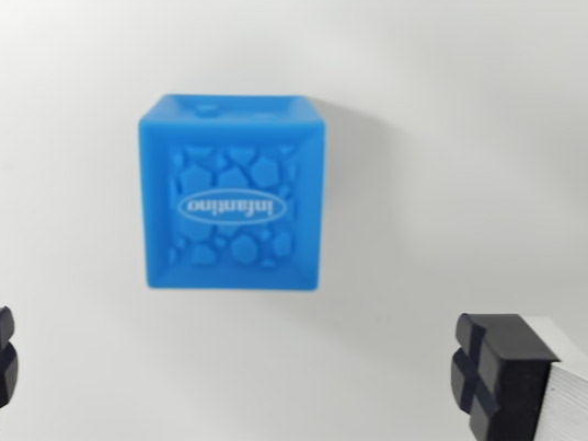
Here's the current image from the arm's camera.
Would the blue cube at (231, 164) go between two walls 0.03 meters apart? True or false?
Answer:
False
